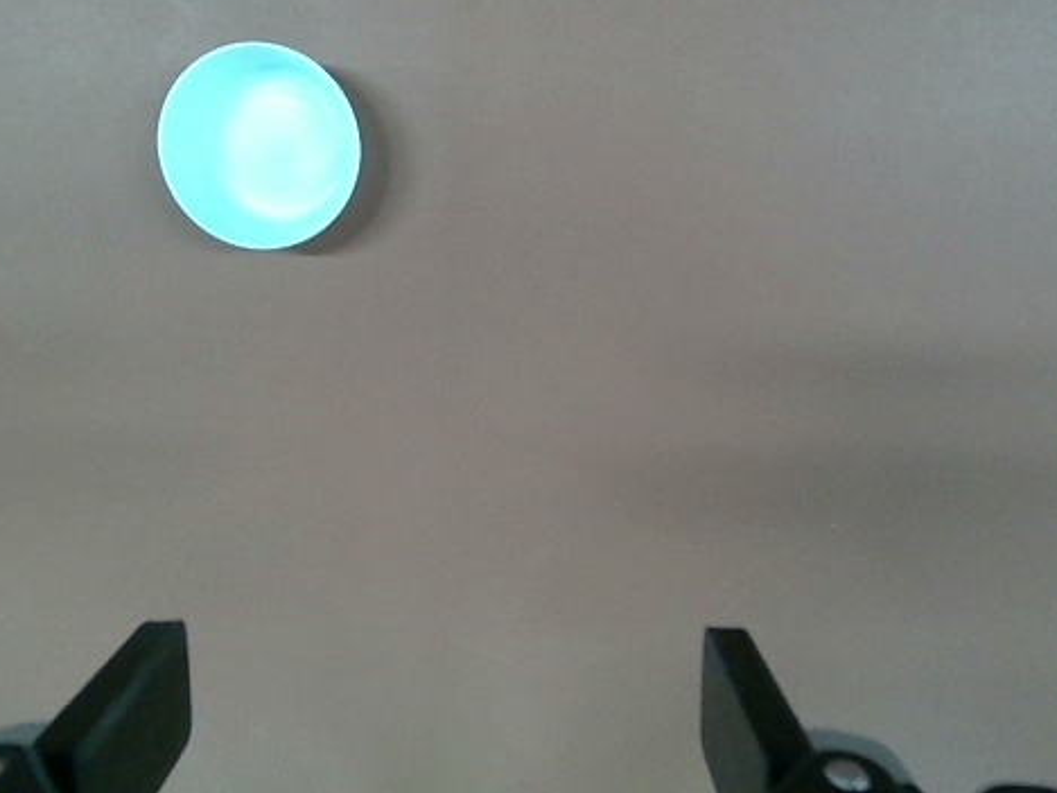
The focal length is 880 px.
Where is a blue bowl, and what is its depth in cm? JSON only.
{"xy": [258, 145], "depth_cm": 55.1}
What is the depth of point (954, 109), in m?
0.54
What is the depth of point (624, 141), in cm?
54.9
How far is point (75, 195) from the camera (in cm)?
56.1
